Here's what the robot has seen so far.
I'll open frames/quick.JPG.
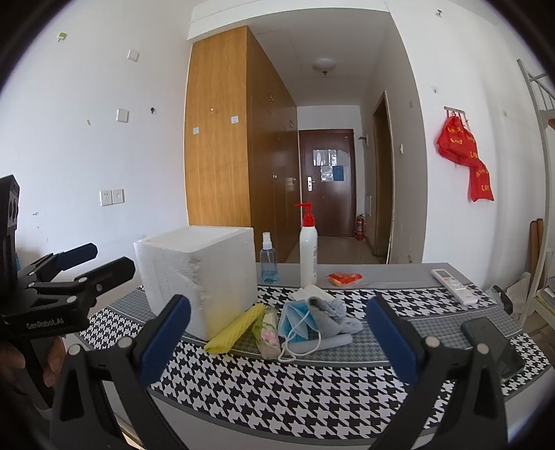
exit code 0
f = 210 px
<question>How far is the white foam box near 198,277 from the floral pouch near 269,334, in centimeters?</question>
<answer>13 cm.</answer>
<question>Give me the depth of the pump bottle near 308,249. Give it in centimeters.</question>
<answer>47 cm.</answer>
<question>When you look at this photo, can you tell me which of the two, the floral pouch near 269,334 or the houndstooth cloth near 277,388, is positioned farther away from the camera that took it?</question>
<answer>The floral pouch.</answer>
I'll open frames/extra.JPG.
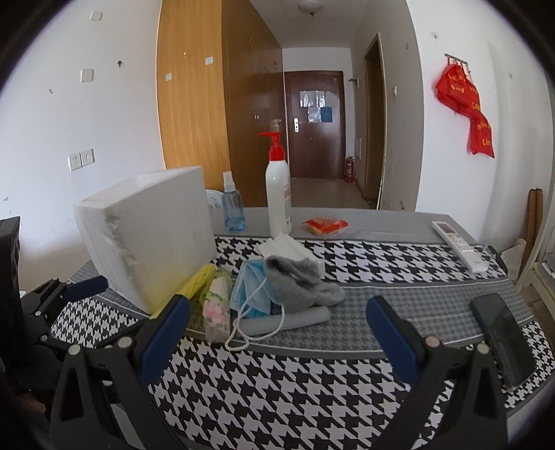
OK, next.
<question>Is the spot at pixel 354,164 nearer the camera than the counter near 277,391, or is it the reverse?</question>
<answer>The counter near 277,391.</answer>
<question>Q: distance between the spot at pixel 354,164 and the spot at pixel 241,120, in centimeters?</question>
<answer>245 cm.</answer>
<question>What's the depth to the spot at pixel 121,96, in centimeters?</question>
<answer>87 cm.</answer>
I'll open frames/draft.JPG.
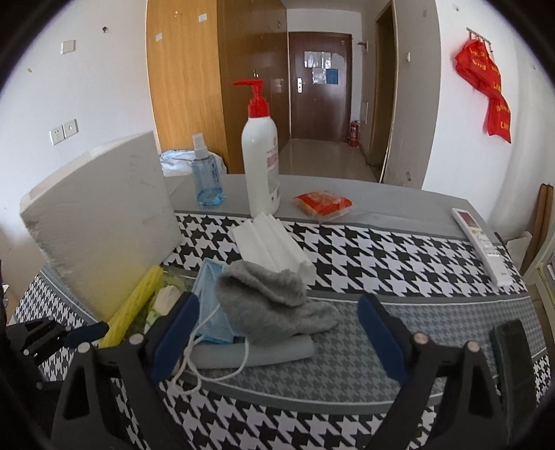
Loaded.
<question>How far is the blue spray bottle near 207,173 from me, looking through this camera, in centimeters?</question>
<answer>32 cm.</answer>
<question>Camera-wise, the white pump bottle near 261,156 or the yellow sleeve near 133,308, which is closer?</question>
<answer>The yellow sleeve.</answer>
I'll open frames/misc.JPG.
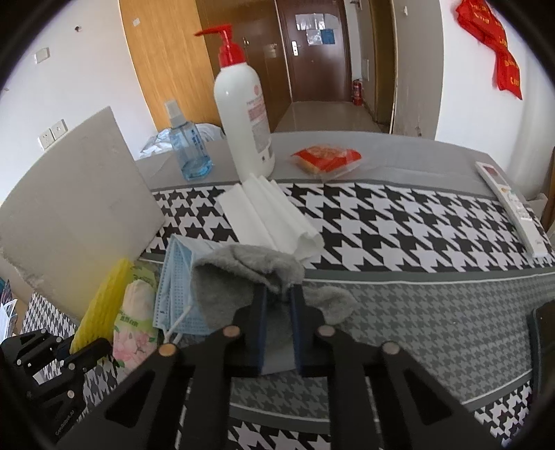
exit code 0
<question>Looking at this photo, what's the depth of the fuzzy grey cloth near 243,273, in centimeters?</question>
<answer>11 cm.</answer>
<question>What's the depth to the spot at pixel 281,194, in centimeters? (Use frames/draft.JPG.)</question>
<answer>37 cm.</answer>
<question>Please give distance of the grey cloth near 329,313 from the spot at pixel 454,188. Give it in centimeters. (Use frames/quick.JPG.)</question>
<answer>140 cm.</answer>
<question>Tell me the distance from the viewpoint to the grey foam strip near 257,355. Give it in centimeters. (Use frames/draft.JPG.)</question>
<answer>16 cm.</answer>
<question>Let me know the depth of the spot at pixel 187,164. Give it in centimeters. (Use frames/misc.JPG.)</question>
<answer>28 cm.</answer>
